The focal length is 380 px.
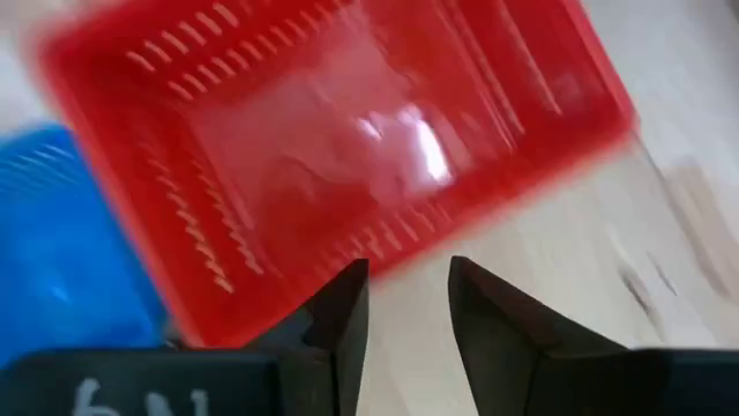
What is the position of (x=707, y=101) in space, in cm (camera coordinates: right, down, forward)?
(20.9, -6.8, 23.1)

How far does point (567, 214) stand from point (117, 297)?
0.283m

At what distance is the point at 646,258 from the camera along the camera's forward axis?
0.756 ft

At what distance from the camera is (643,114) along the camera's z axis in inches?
9.07

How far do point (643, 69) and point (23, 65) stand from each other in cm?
38.8

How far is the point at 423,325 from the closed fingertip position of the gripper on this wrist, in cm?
10.3

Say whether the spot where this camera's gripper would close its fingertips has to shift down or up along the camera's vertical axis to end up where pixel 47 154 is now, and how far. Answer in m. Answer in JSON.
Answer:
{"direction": "up", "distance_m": 0.046}

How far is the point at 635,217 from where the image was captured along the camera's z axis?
0.754 ft

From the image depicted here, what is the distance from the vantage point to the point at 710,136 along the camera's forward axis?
23.0 centimetres

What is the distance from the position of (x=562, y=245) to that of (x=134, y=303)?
26.7cm

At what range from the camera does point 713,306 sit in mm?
230

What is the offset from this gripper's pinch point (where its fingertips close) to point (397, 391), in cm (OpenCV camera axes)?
(0.4, 7.8, 8.9)

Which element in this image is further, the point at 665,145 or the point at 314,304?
the point at 665,145

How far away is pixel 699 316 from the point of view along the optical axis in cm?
23.0

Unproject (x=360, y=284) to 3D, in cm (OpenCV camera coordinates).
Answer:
(-0.2, 1.7, 8.4)

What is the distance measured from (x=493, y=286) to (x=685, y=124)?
0.233 m

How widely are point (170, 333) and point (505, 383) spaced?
0.200 metres

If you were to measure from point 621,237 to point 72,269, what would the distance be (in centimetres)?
34.1

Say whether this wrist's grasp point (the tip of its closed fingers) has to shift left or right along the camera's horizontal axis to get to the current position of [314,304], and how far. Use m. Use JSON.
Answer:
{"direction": "left", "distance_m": 0.022}

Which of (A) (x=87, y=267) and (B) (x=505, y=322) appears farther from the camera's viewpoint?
(A) (x=87, y=267)

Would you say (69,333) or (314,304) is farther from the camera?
(69,333)

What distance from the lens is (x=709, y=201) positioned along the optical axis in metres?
0.230

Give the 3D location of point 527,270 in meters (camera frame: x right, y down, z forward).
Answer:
(0.096, 0.038, 0.230)

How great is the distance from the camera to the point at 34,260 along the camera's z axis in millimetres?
230

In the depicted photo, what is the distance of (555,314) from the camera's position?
6.9 centimetres
